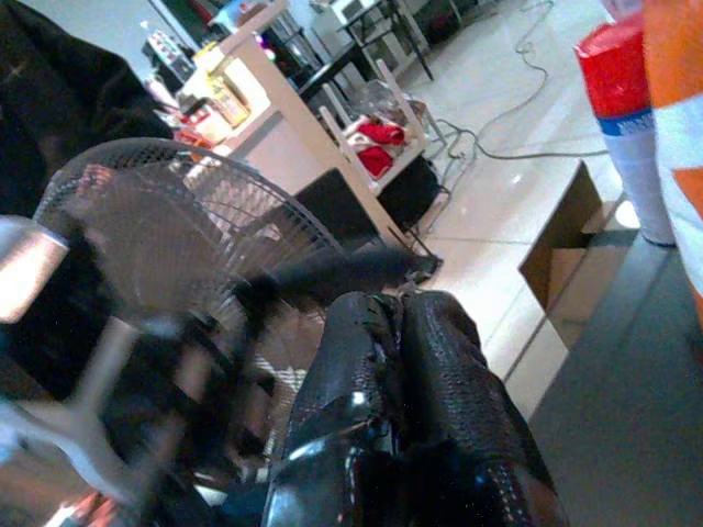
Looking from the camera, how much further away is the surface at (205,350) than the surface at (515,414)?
9.5 cm.

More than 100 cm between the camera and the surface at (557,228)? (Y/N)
N.

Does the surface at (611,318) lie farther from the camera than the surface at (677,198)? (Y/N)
Y.

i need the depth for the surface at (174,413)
14.6 cm.

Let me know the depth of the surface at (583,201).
89.3 cm.

